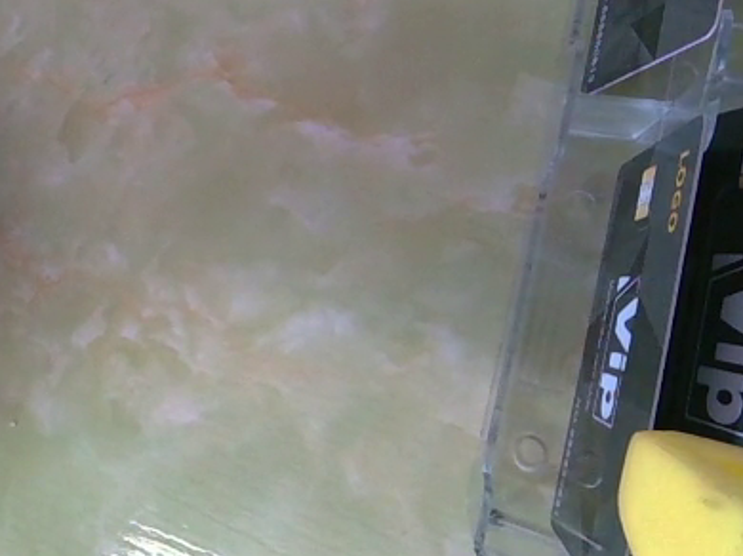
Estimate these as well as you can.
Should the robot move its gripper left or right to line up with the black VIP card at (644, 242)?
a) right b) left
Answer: a
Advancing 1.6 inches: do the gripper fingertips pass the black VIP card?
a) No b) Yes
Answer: a
